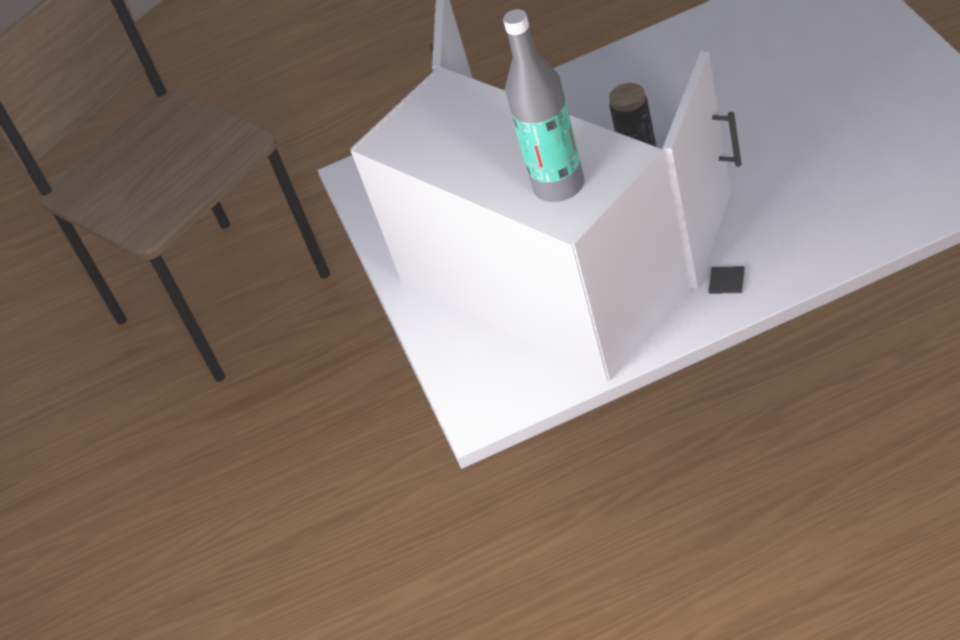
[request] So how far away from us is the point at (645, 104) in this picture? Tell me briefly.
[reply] It's roughly 2.66 metres from the lens.
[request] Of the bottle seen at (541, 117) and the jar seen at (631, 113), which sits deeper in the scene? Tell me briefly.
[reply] I'd go with the jar.
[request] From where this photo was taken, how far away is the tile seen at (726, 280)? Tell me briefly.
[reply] Roughly 2.49 metres.
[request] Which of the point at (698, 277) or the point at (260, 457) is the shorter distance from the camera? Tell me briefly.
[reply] It looks like the point at (698, 277) is nearer.
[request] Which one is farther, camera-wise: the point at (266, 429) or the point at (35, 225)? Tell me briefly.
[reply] The farther one is the point at (35, 225).
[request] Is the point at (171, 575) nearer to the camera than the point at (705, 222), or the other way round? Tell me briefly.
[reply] The point at (705, 222) sits closer.
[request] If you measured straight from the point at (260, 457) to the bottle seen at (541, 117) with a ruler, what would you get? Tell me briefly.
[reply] Straight line: 1.72 metres.
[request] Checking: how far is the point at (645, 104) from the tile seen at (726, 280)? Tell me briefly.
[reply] Roughly 0.35 metres.
